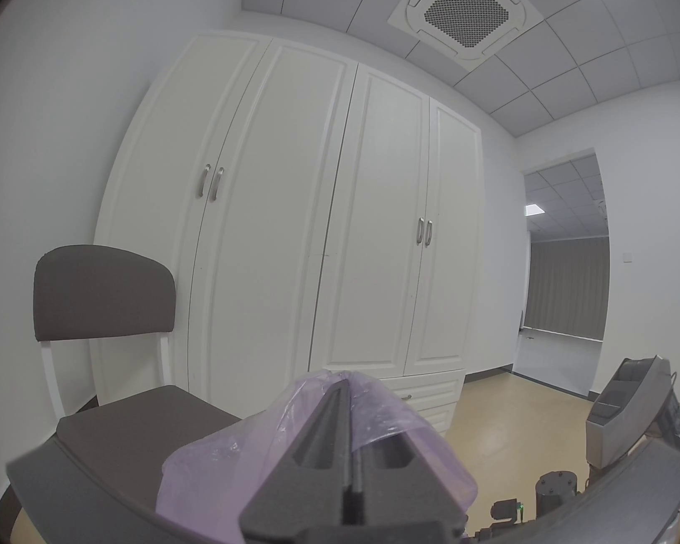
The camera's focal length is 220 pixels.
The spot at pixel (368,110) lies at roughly 0.762 m from the camera.
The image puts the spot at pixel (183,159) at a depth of 0.564 m.
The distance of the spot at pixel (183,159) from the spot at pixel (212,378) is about 0.710 m.
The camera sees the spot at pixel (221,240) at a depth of 0.614 m.
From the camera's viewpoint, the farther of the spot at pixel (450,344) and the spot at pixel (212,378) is the spot at pixel (450,344).
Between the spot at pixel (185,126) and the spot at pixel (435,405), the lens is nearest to the spot at pixel (185,126).
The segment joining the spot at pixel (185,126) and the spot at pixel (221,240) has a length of 0.428 m.
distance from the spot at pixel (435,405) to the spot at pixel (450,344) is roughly 0.309 m
